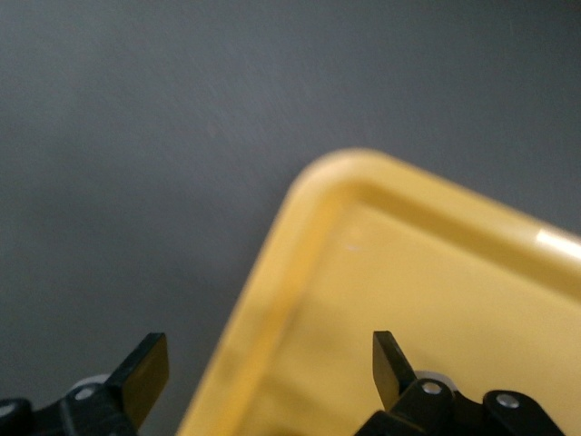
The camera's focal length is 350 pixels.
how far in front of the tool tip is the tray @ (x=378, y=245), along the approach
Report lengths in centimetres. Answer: The tray @ (x=378, y=245) is 4.0 cm ahead.
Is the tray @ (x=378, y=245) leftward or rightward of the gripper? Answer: Right, judging by the image.
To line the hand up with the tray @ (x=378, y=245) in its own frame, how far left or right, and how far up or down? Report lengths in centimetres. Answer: It's 5.8 cm right and 4.5 cm up.
